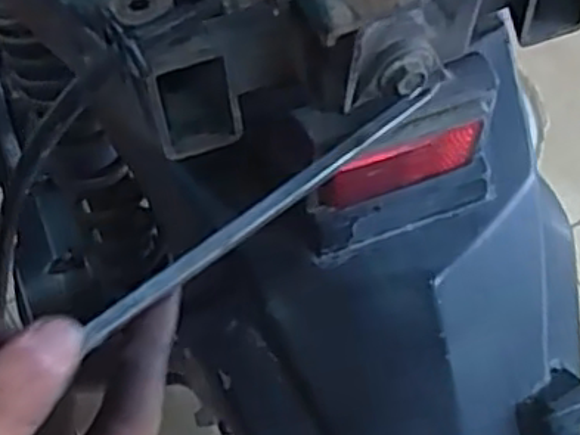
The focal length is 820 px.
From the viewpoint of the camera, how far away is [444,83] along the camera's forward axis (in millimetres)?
275

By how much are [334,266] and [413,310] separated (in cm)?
3.4

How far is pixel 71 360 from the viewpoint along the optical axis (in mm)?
227

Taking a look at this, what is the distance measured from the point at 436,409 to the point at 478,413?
0.065 feet

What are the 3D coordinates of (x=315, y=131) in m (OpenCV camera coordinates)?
(0.008, -0.027, 0.264)

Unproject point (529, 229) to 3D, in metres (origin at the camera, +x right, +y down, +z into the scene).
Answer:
(0.094, 0.005, 0.325)

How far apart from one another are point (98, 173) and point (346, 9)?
0.33 metres

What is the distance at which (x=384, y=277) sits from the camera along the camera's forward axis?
29.8cm

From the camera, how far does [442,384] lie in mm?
309

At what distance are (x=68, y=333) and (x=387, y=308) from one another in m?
0.12

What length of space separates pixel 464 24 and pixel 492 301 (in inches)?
4.25

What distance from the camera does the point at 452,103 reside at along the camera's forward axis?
274mm

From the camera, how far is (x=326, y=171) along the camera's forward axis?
0.26m

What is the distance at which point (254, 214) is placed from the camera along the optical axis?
0.25m

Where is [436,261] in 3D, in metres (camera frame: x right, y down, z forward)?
(0.053, 0.017, 0.302)

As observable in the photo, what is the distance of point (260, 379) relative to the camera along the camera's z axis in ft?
1.05

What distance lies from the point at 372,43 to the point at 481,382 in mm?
143

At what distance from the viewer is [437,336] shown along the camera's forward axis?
0.998 feet
